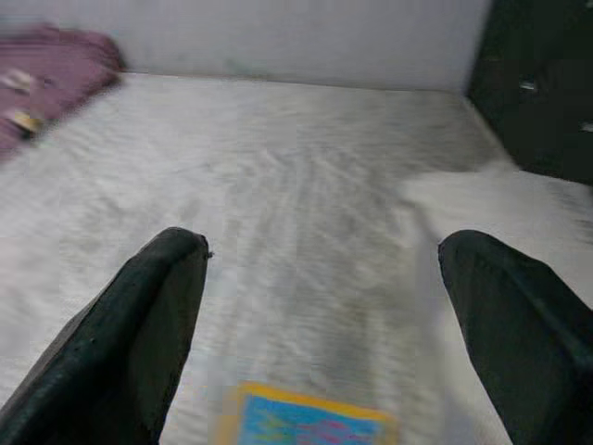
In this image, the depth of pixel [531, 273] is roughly 7.4cm.
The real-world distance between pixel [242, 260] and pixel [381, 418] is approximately 32.3cm.
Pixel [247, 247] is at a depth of 67.5cm.
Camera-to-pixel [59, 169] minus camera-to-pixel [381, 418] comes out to 43.4cm.
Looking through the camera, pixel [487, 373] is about 8.4cm away.
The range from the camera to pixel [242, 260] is 64.8cm.
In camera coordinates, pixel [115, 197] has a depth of 79.0cm.
